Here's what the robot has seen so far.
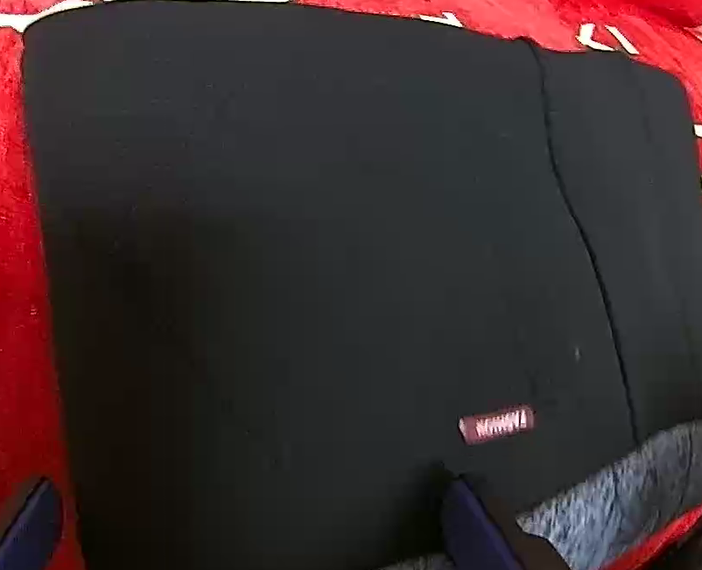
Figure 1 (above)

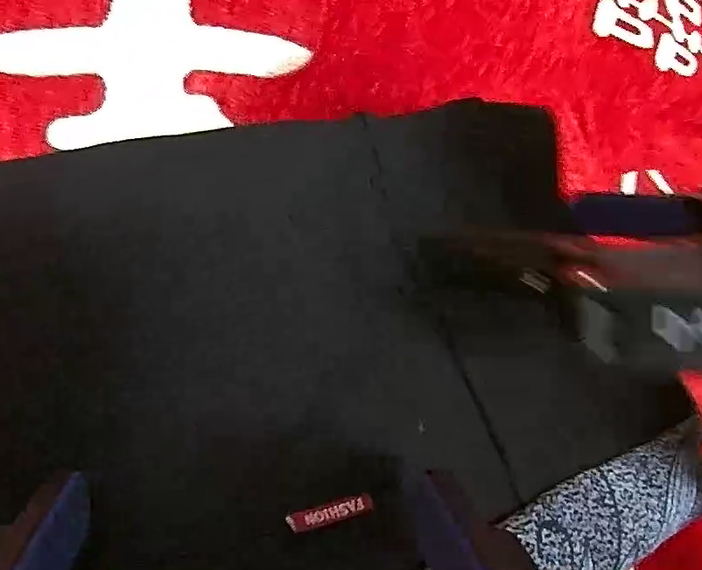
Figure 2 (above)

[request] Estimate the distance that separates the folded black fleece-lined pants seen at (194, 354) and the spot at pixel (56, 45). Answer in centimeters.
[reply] 18.7
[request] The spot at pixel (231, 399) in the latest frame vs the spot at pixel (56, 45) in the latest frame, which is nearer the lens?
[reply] spot at pixel (231, 399) in the latest frame
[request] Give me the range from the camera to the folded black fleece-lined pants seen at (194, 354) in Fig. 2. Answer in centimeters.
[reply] 13.3
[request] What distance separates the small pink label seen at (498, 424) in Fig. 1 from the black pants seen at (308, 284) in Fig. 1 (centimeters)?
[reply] 5.9
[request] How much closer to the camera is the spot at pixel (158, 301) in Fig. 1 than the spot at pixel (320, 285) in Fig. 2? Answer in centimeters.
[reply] 4.4
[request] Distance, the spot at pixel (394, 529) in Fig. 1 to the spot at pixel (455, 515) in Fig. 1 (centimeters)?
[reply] 1.4
